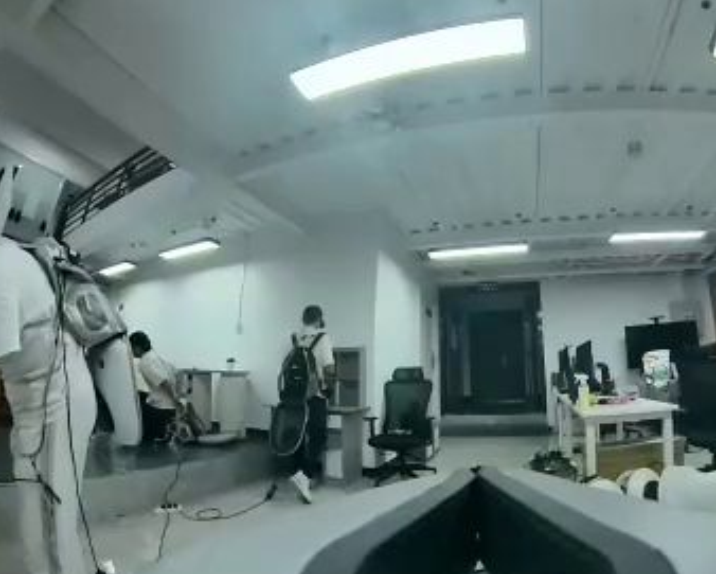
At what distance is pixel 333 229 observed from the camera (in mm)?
3707

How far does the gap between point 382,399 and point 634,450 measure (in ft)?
7.66

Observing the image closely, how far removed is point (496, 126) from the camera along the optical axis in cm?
187.8

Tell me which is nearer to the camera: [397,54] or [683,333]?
[397,54]

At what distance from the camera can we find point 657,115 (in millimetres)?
1338

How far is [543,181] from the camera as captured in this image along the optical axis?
8.654ft

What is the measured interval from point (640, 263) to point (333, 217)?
14.315 feet

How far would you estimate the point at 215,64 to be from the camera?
191.3 centimetres

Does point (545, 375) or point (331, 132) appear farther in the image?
point (545, 375)

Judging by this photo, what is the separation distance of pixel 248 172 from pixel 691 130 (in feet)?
12.00

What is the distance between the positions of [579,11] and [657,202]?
2595mm

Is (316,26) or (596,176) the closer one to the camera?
(316,26)

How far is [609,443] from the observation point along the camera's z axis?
1.43 meters

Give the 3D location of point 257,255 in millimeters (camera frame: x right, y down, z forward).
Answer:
(-1250, -390, 4122)

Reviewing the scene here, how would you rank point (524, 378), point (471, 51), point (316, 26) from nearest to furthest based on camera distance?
point (471, 51)
point (316, 26)
point (524, 378)

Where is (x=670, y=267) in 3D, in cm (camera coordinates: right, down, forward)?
(453.4, -35.7, 324.9)

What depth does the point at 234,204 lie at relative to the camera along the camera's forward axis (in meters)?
3.75

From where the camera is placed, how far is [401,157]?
2680mm

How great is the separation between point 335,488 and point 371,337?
1397 millimetres

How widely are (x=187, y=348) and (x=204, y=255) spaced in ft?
4.14

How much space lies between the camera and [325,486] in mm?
2567

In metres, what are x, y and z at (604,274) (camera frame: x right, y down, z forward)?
(3.629, -0.235, 3.820)

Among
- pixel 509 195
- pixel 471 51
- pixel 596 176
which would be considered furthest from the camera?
pixel 509 195
